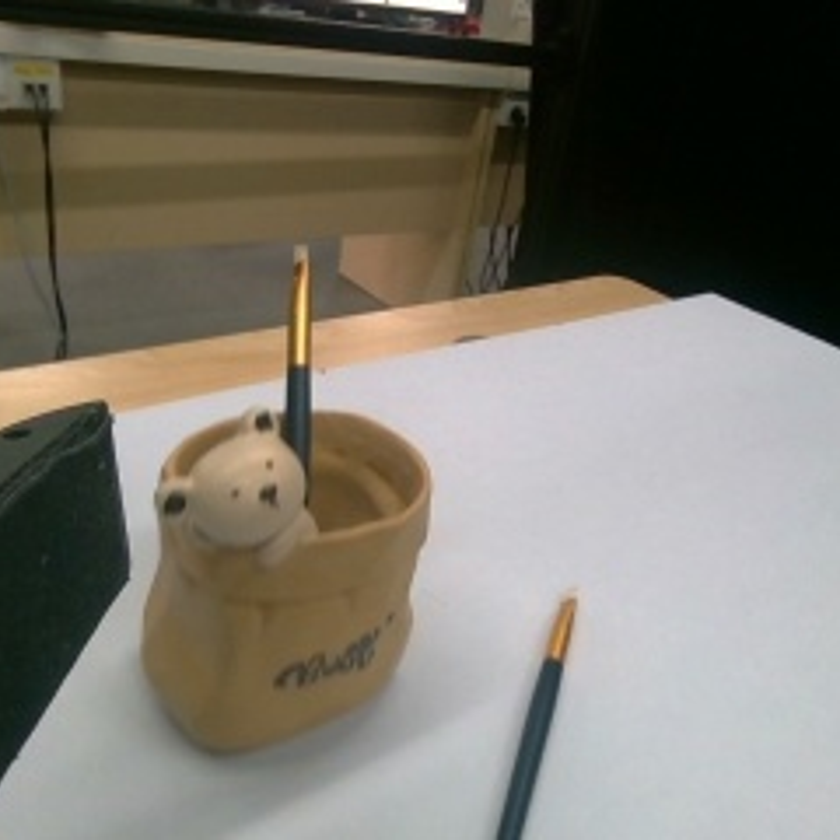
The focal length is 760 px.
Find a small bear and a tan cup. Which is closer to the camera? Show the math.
Small bear: pixel (236, 502), depth ≈ 17.3 cm
Tan cup: pixel (274, 642), depth ≈ 20.1 cm
Compare the depths: 17.3 < 20.1
Closer: small bear
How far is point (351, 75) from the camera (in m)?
1.558
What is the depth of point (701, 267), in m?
1.259
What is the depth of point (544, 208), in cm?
151.3
